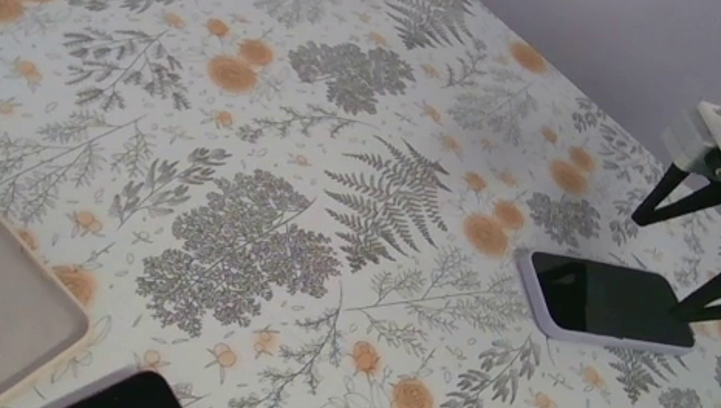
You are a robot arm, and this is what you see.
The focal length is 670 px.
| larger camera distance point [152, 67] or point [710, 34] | point [710, 34] |
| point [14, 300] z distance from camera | 34 cm |
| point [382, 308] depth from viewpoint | 45 cm |
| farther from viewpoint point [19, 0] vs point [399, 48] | point [399, 48] |
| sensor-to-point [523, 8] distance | 83 cm |
